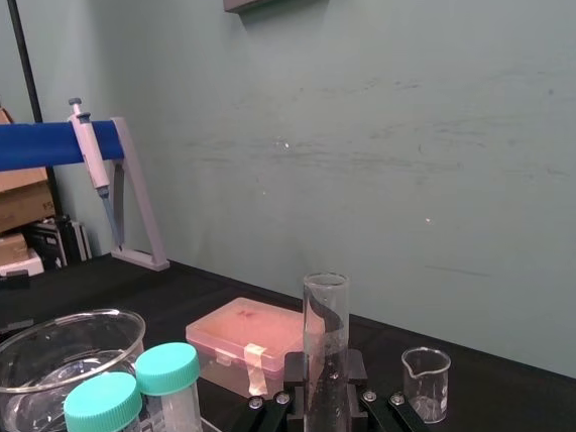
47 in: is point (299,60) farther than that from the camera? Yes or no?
No.

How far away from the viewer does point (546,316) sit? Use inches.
24.2 in.

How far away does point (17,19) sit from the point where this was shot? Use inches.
39.6 in.

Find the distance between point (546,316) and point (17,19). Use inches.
52.0 in.

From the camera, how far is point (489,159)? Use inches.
24.4 in.

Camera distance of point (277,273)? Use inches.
39.6 in.

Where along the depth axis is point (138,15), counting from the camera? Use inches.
44.2 in.

